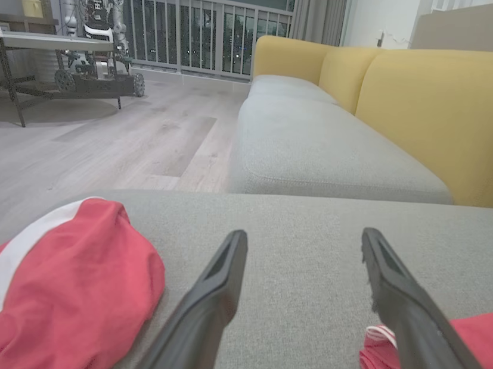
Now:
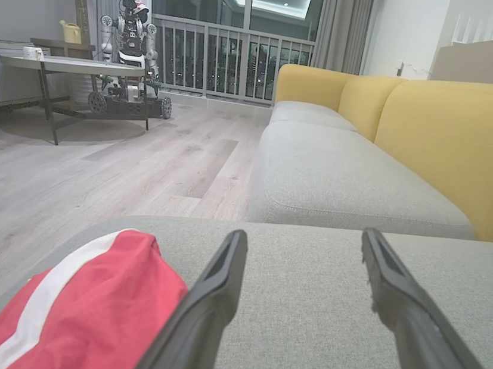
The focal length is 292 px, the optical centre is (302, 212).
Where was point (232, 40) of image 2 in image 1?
[205, 11]
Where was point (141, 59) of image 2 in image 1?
[109, 33]
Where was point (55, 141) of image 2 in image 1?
[22, 123]
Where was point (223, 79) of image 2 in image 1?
[198, 53]
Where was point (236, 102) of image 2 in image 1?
[213, 78]
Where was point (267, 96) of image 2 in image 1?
[246, 71]
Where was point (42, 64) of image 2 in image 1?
[1, 40]
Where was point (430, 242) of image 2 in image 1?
[407, 206]
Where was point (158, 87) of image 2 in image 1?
[129, 62]
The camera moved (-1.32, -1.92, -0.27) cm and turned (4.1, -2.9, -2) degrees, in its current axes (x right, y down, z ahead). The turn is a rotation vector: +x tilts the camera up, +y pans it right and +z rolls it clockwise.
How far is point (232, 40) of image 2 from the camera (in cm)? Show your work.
Same point in image 1: (205, 11)
Lens distortion: too large to triangulate
Depth ≈ 360.2 cm
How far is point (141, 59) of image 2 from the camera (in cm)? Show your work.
Same point in image 1: (109, 33)
Lens distortion: too large to triangulate
Depth ≈ 247.0 cm
